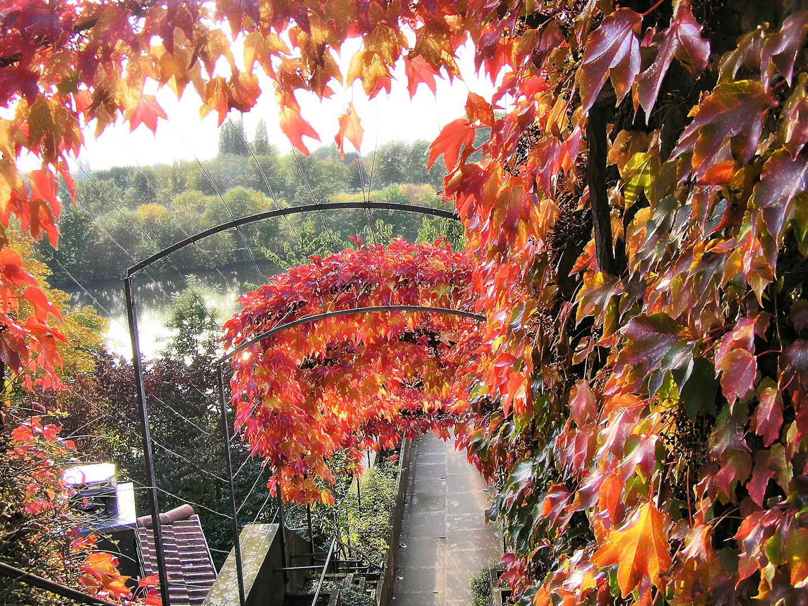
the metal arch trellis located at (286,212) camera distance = 15.5 feet
